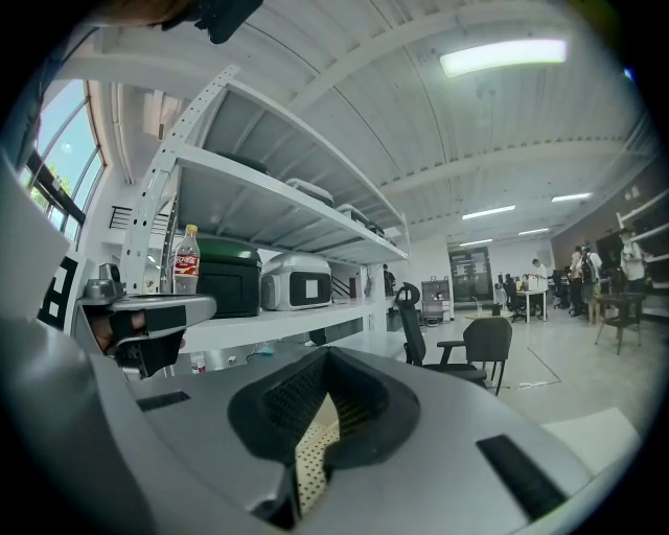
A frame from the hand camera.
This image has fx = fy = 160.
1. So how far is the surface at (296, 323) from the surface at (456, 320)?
About 4.910 m.
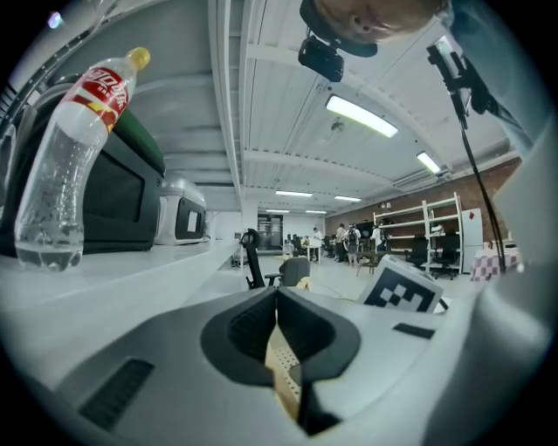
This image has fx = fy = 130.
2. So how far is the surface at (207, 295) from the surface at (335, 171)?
About 3.432 m.
